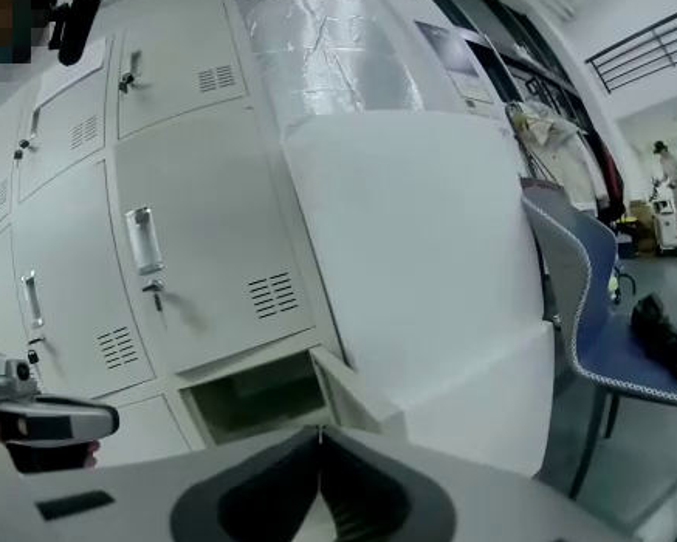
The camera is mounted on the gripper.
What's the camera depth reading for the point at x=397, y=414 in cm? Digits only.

15.1

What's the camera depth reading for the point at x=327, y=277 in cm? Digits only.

38.3

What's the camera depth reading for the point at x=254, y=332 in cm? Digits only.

34.7

